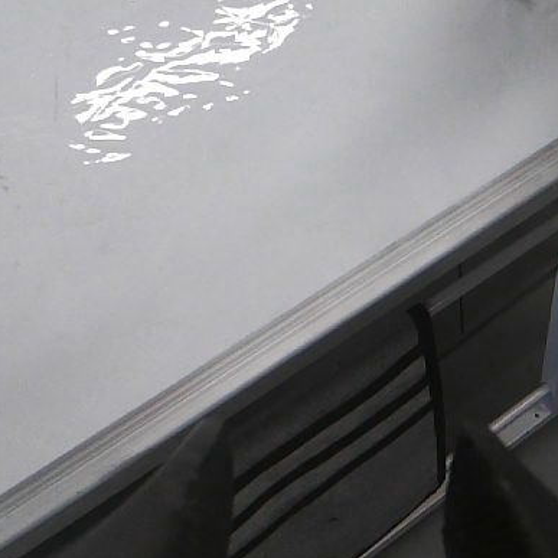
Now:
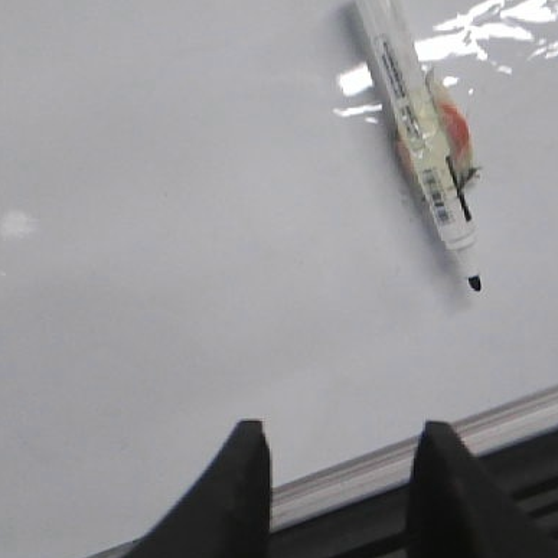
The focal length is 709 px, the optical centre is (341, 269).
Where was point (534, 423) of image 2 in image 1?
[214, 392]
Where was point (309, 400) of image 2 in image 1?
out of view
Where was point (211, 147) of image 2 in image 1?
out of view
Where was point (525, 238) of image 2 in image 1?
[157, 203]
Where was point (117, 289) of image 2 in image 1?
out of view
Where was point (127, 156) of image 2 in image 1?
out of view
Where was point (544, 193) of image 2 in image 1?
[165, 153]
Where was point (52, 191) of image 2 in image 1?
out of view
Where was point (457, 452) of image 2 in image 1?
on the gripper
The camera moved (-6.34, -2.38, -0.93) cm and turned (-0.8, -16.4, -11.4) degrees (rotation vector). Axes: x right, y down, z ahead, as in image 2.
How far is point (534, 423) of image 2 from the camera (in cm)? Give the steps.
Same point in image 1: (214, 392)
Lens distortion: small
Corrected for the turn = (214, 392) rotated by (0.8, 16.4, 11.4) degrees = (397, 373)
Shift in x = 397 − 534 = -137 px
Pixels from centre = 397 − 341 = 56 px
Depth = (focal length × move right − pixels from centre × move ahead) ÷ shift = (709 × (-6.34) − 56 × (-0.93)) ÷ (-137) = (-4495.06 − (-52.08)) ÷ (-137) = -4442.98 ÷ (-137) = 32.4 cm
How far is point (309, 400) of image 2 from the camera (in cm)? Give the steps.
Same point in image 1: out of view, so can't triangulate
Estimated depth ≈ 32.3 cm
